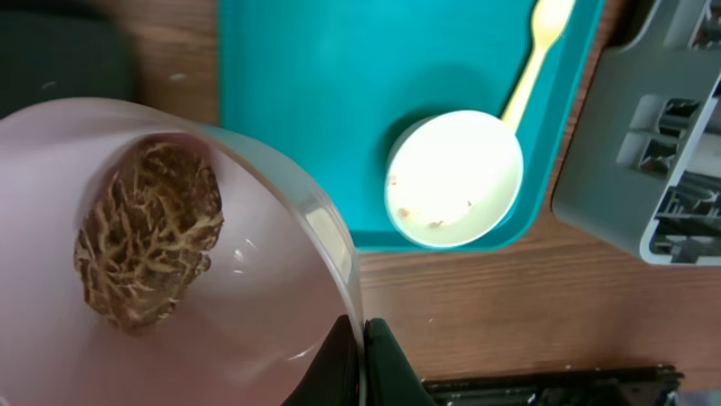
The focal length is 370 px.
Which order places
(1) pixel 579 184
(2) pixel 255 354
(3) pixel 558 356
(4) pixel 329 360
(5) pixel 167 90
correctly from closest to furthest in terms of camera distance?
1. (4) pixel 329 360
2. (2) pixel 255 354
3. (5) pixel 167 90
4. (1) pixel 579 184
5. (3) pixel 558 356

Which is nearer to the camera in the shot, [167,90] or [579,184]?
[167,90]

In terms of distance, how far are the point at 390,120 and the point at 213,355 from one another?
23.5 cm

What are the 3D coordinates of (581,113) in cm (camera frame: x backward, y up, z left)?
(-35.5, 8.9, -21.5)

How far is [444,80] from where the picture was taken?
1.036 feet

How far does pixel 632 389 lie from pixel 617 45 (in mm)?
483

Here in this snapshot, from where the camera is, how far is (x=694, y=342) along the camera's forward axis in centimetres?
54.3

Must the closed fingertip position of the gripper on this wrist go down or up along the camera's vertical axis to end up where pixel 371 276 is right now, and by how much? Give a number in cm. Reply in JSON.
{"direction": "down", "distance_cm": 4.2}

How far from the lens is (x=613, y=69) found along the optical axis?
0.325 m

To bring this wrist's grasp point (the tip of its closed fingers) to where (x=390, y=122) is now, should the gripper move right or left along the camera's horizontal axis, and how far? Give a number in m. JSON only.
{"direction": "right", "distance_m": 0.026}

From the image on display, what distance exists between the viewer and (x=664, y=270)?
1.541 ft

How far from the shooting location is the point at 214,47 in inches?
10.83

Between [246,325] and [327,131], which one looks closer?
[246,325]

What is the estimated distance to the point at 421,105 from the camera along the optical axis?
1.050 ft

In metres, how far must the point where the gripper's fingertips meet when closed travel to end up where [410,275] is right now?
0.303

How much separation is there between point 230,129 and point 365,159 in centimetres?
11.7

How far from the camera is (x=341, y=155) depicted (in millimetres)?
324

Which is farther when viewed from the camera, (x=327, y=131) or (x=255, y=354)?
(x=327, y=131)

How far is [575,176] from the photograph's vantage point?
1.181 feet

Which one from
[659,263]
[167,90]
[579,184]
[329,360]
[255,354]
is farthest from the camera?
[579,184]

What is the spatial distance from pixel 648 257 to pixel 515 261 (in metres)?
0.128

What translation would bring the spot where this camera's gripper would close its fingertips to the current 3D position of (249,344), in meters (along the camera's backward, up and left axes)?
(-0.051, -0.023, 0.044)

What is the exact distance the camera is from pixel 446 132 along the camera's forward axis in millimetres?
317

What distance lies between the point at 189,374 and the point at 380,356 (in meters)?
0.109

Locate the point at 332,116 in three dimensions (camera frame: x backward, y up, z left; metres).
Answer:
(-0.310, 0.074, 0.025)

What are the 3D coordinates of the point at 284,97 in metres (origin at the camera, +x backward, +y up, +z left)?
(-0.296, 0.086, 0.063)
